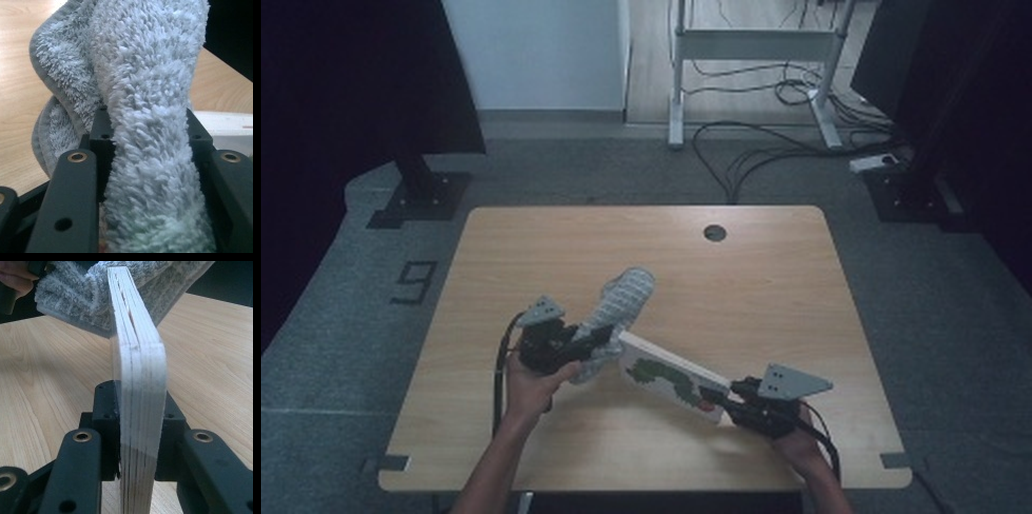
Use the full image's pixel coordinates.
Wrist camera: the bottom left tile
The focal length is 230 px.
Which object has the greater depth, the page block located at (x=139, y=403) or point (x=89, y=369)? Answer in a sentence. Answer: Comparing how far the page block located at (x=139, y=403) and point (x=89, y=369) are from the camera, the farther is point (x=89, y=369).
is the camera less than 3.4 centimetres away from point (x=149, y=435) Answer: no
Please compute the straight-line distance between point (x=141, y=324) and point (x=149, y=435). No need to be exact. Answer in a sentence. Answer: Taking depth into account, point (x=141, y=324) and point (x=149, y=435) are 3 centimetres apart.
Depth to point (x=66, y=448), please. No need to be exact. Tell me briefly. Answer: Point (x=66, y=448) lies at roughly 7 centimetres from the camera.
